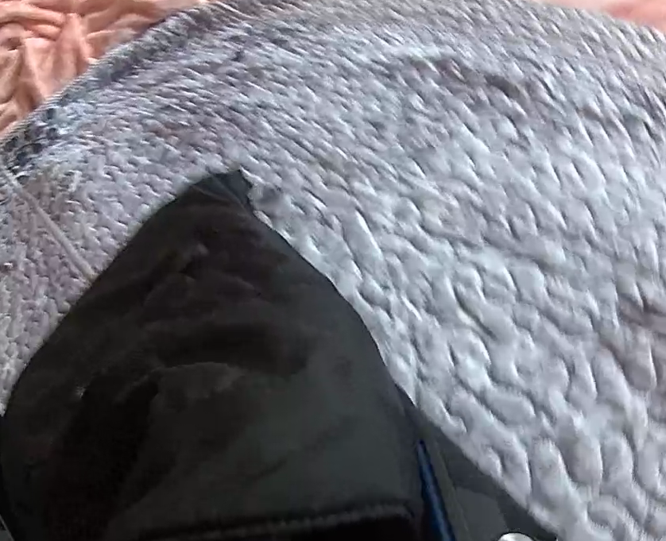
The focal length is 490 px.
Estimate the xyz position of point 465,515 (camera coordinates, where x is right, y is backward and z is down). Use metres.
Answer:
(0.024, -0.078, 0.044)

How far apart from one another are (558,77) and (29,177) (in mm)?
744

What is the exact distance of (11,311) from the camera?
1.514ft

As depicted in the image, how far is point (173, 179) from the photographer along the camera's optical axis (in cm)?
47.7

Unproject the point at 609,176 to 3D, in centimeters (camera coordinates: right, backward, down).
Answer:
(19.5, -30.5, -7.3)

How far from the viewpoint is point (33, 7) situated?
666mm

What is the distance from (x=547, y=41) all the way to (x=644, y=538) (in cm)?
47.5

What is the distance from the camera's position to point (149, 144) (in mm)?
552

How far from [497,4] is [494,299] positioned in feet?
1.59

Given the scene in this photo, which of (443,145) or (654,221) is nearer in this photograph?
(654,221)

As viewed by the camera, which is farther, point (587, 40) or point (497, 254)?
point (587, 40)

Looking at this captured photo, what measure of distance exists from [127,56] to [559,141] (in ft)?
2.37

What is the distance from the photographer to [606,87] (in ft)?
1.22

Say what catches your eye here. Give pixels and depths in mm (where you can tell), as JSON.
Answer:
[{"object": "pants", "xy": [215, 405]}, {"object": "bedspread", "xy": [660, 262], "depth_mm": 248}]

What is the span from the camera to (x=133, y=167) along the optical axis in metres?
0.53

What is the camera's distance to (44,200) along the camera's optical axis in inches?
22.98

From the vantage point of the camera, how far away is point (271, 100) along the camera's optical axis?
0.51 metres
